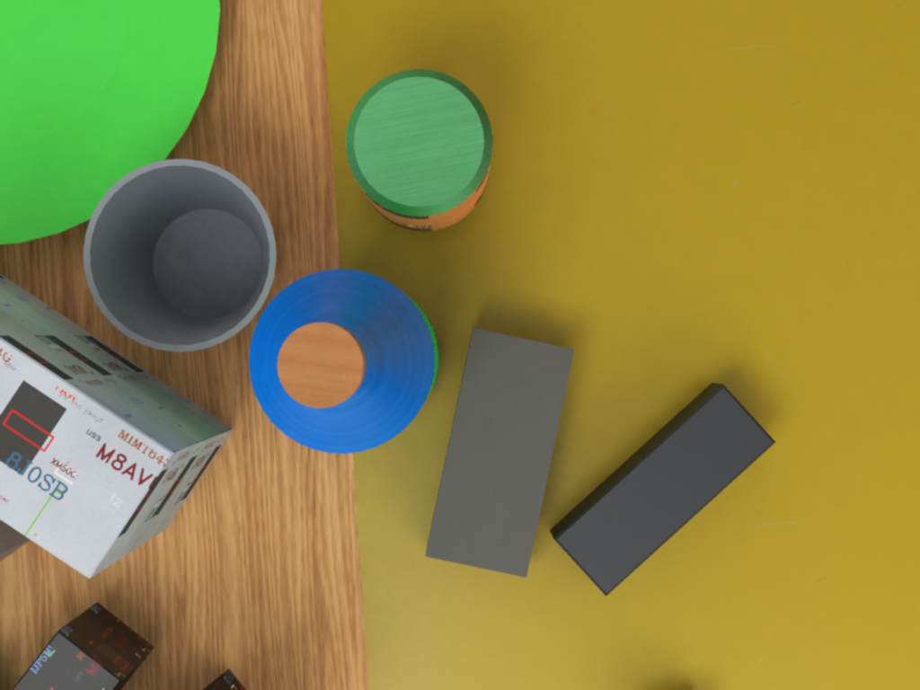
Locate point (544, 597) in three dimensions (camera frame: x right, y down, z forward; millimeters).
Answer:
(43, 130, 942)

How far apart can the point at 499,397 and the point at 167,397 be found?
162mm

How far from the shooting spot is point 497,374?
90.2 centimetres

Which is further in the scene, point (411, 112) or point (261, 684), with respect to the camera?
point (261, 684)

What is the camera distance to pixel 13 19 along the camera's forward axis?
3.070 feet

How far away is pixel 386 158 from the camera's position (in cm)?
81.9

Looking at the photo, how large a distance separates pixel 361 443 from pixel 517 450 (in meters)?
0.170

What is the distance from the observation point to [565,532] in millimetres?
898

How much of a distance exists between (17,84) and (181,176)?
0.427 feet

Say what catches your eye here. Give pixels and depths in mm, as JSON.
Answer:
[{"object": "cup", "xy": [180, 255], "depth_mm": 936}, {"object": "block", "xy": [499, 452], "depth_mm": 902}]

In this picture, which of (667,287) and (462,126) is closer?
(462,126)

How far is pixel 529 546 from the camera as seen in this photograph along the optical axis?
2.959 feet

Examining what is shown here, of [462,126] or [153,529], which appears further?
[153,529]

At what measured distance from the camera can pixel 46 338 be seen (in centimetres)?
82.3

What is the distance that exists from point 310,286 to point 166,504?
168 mm

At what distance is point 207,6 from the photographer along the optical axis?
3.011 ft

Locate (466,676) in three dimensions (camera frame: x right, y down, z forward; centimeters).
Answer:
(0.3, 17.0, 94.2)

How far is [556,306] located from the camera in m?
0.941
